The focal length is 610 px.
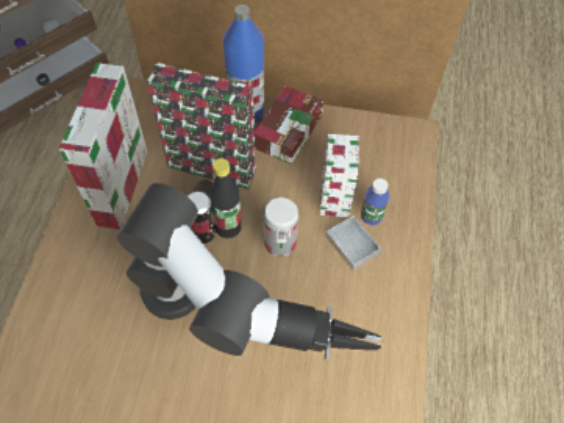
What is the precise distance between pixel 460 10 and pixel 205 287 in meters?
0.940

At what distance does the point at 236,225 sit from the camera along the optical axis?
1.288 metres

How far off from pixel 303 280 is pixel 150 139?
0.513 metres

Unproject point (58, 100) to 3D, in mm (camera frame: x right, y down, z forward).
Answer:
(-880, -436, 2385)

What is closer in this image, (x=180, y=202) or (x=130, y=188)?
(x=180, y=202)

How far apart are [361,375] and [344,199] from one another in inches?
14.31

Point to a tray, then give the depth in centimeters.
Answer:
(353, 242), 131.5 centimeters

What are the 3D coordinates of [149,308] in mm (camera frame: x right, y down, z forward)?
(-263, 192, 1197)

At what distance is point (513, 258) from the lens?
6.769 ft

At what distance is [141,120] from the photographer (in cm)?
148.2

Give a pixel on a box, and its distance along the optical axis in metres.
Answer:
(339, 175), 1.217 metres

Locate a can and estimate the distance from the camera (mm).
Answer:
(205, 217), 1219 mm

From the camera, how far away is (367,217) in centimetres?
132.2

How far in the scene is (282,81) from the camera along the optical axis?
1746mm

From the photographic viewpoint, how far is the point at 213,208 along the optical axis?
1.232 m

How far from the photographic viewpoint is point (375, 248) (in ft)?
4.271

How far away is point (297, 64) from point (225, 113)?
568 mm

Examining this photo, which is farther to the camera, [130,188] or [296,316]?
[130,188]

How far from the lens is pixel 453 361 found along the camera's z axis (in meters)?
1.873
